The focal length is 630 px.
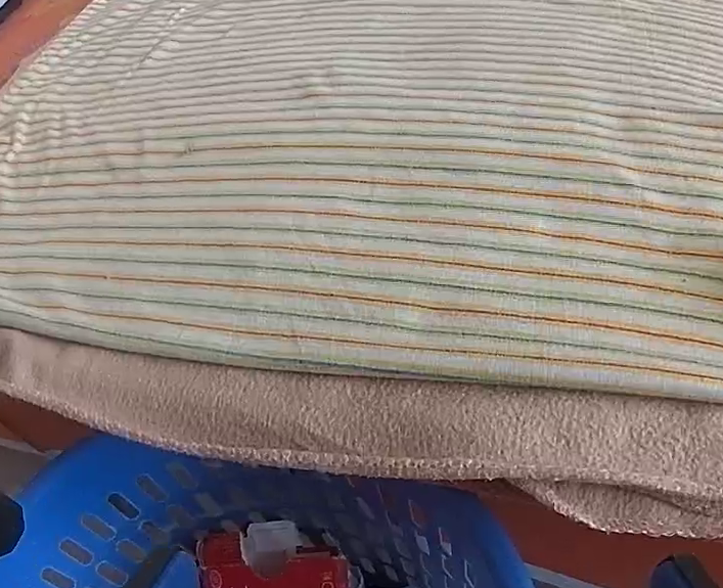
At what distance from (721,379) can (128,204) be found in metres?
0.239

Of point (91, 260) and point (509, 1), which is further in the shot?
point (509, 1)

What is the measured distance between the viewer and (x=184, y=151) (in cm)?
27.5

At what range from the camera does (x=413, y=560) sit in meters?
0.313

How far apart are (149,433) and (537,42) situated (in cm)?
24.7

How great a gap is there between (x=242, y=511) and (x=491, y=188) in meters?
0.215

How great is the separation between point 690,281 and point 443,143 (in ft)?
0.352

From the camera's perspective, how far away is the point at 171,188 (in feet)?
0.861

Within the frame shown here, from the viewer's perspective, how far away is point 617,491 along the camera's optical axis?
154 mm

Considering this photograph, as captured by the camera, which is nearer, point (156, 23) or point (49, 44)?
point (156, 23)

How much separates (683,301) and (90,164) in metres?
0.269

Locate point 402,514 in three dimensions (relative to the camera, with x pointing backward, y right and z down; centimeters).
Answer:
(-26.8, 1.8, 9.8)

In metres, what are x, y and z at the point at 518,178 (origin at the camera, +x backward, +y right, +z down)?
(-0.224, 0.057, -0.043)

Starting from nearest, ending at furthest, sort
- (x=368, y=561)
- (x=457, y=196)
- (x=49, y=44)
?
(x=457, y=196), (x=368, y=561), (x=49, y=44)

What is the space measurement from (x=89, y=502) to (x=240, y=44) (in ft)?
0.840

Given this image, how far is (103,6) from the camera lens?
1.506 ft

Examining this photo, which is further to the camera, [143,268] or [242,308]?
[143,268]

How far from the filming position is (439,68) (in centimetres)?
28.1

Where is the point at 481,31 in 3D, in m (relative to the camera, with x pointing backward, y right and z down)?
(-0.299, 0.058, -0.136)

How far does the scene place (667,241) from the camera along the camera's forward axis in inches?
7.74

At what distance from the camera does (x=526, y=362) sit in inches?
6.75

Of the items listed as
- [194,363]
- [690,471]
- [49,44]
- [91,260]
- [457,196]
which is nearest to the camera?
[690,471]

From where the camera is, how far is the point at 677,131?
22.7 centimetres
